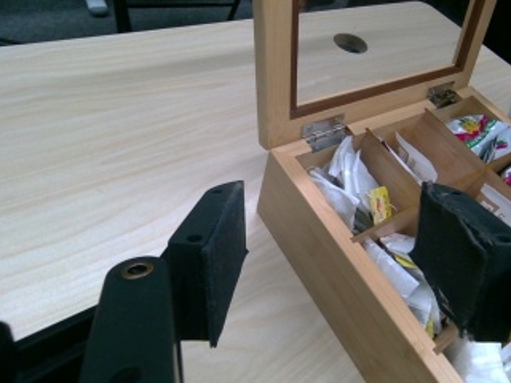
Edge to edge, the hinge at (324,131) spans 1.8 centimetres.
The z-distance from the camera to the wooden tea box is 25.6 centimetres.
